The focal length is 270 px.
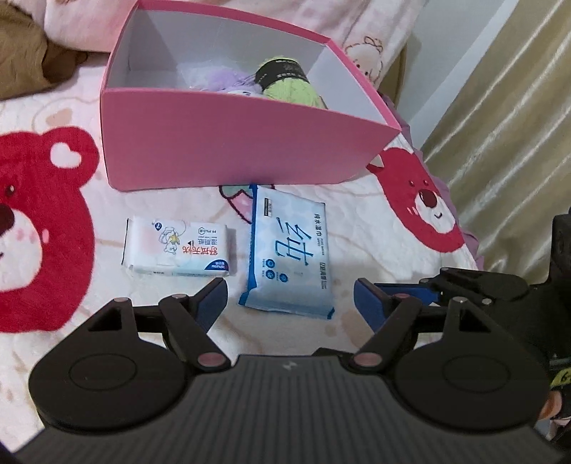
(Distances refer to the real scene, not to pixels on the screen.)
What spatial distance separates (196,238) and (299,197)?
119 mm

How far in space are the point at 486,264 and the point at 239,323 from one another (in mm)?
727

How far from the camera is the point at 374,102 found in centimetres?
28.7

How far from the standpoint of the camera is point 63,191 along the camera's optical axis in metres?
0.174

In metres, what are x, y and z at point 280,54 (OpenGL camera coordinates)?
(-0.012, 0.244, -0.335)

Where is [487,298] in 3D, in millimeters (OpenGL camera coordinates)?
(139, -54, -143)

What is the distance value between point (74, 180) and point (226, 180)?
0.151 meters

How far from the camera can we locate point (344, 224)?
0.974 feet

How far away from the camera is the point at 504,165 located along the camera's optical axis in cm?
54.2

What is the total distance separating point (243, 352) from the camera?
0.184m

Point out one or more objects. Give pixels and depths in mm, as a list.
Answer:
- wipes (290, 250): 232 mm
- box (232, 143): 204 mm

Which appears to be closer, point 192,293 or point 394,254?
point 192,293

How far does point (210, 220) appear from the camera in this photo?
0.232m

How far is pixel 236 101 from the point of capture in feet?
0.536

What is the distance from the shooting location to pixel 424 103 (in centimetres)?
84.7

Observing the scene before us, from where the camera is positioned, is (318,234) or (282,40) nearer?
(318,234)

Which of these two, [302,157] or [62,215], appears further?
[302,157]

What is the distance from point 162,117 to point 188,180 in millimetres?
82
